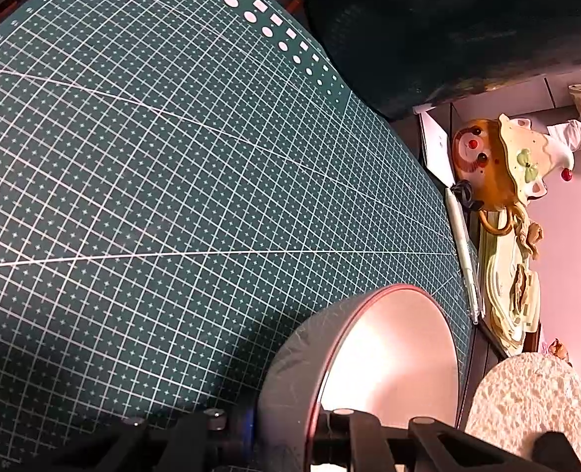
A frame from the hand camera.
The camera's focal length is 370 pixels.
How far is pixel x=369, y=95 from me, looking through this camera?
(a) 284 millimeters
(b) 138 millimeters
a
How far from the camera would you say pixel x=401, y=46 is?
(a) 236 millimeters
(b) 111 millimeters
(c) 25 millimeters
(d) 52 millimeters
a
So how far away from us is pixel x=101, y=276 in this picture?
(a) 122 millimeters
(b) 63 millimeters
a
camera to pixel x=53, y=290 distance pls
(a) 108 millimeters
(b) 50 millimeters
a
